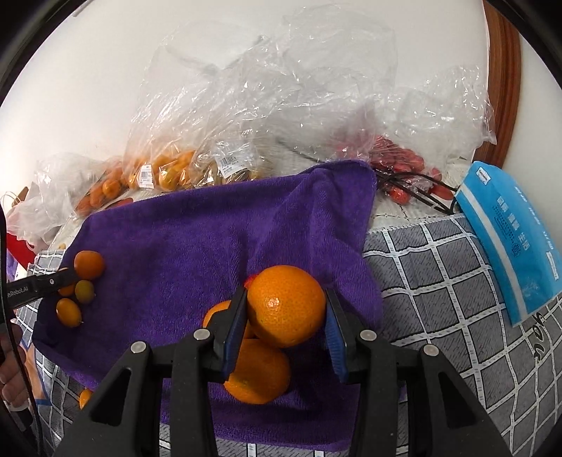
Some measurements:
[request] What's the larger orange at (285,298)'s width?
Options: 0.04 m | 0.02 m
[reply] 0.04 m
[request] Compare the depth of the larger orange at (285,298) and the grey grid-patterned cloth. Which is farther?
Options: the larger orange | the grey grid-patterned cloth
[reply] the grey grid-patterned cloth
